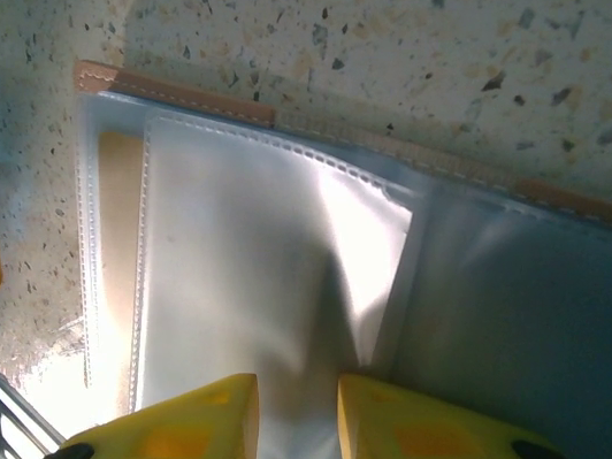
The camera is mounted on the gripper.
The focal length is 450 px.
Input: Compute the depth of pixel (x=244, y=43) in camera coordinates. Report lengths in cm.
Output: 8.8 cm or so.
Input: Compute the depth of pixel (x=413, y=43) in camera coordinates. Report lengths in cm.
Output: 7.1 cm or so.
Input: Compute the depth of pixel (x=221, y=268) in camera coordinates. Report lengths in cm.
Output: 10.7 cm or so.
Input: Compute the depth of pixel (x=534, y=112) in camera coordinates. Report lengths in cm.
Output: 6.5 cm or so.
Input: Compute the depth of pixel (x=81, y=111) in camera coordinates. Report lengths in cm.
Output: 12.1 cm or so.
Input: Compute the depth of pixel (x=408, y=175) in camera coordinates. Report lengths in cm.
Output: 7.5 cm or so.
